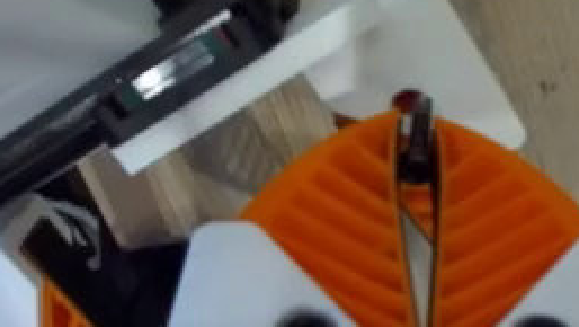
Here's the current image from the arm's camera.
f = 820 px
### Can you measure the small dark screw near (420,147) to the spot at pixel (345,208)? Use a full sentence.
In the real scene, the small dark screw near (420,147) and the spot at pixel (345,208) are separated by 2.8 centimeters, point to point.

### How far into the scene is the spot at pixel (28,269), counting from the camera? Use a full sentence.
The distance from the camera to the spot at pixel (28,269) is 24.4 centimeters.

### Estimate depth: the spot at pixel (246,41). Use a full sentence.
The depth of the spot at pixel (246,41) is 19.5 centimeters.

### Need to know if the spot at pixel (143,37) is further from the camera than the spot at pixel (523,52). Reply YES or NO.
NO.

